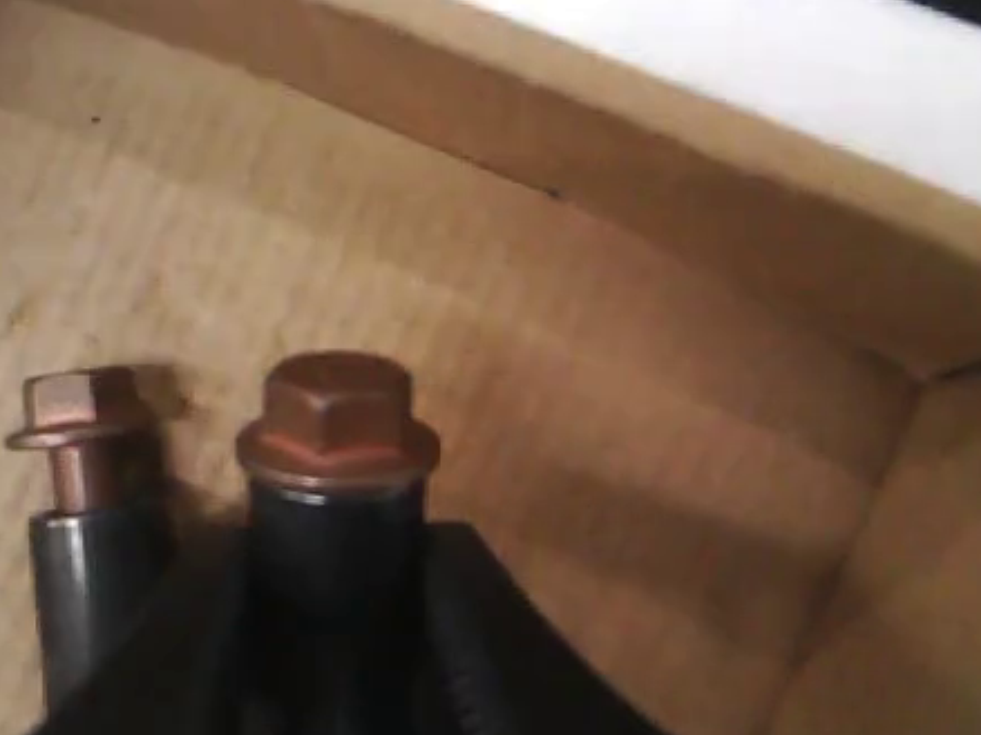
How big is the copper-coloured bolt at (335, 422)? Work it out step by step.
True span: about 1.7 cm
Endpoints: (255, 422), (418, 422)
Apparent span = 418 - 255 = 163 px
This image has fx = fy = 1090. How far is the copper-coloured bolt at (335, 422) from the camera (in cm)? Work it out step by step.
Depth = focal length * true span / apparent span = 1090 * 1.7 / 163 = 11.4 cm
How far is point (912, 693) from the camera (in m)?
0.120
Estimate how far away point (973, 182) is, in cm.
15.0
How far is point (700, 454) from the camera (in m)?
0.149
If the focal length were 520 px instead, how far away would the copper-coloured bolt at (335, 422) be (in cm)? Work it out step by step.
Depth = focal length * true span / apparent span = 520 * 1.7 / 163 = 5.4 cm
